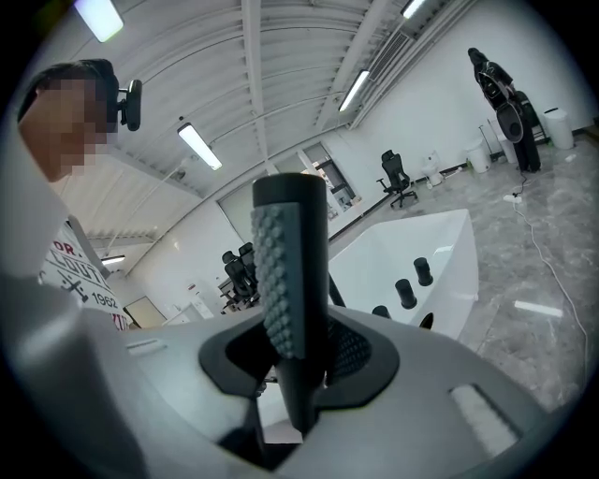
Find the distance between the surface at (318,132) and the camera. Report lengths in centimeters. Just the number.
336
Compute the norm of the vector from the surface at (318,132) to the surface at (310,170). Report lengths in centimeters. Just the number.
113
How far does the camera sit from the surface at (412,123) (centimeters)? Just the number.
227
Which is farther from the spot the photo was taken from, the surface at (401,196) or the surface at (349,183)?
surface at (349,183)
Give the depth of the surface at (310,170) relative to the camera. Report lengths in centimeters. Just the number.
366
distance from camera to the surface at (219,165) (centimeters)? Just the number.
211
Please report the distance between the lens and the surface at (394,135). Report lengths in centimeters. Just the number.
287
